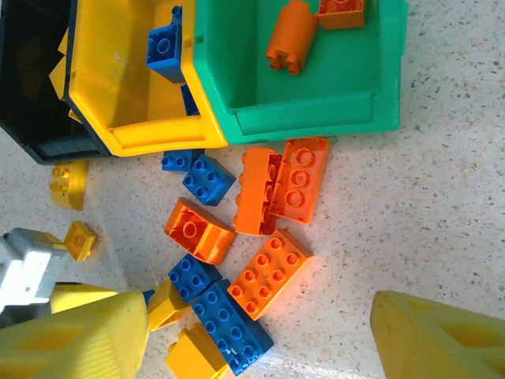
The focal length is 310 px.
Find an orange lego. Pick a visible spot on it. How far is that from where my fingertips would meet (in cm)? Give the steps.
Where the fingertips would meet: pixel (258, 307), depth ≈ 9.3 cm
Orange lego: pixel (281, 258), depth ≈ 22.3 cm
Forward = object depth − fingertip depth = 22.3 − 9.3 = 13.0 cm
Right of the fingertips ≈ 1.9 cm
Down from the fingertips ≈ 1.3 cm
Distance = √(forward² + right² + down²) = √(13.0² + 1.9² + 1.3²) = 13.2 cm
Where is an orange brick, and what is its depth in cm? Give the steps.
Location: (305, 154)
Opposite edges: (279, 172), (320, 182)
Apparent span = √((320 − 279)² + (182 − 172)²) = 42 px
True span ≈ 3.3 cm
Depth = focal length × true span / apparent span = 310 × 3.3 / 42 = 24.4 cm
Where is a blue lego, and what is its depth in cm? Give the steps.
Location: (239, 337)
Opposite edges: (206, 292), (255, 360)
Apparent span = √((255 − 206)² + (360 − 292)²) = 84 px
True span ≈ 6.1 cm
Depth = focal length × true span / apparent span = 310 × 6.1 / 84 = 22.5 cm
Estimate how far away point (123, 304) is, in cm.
8.0
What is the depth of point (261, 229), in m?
0.23
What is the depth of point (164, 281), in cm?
28.9
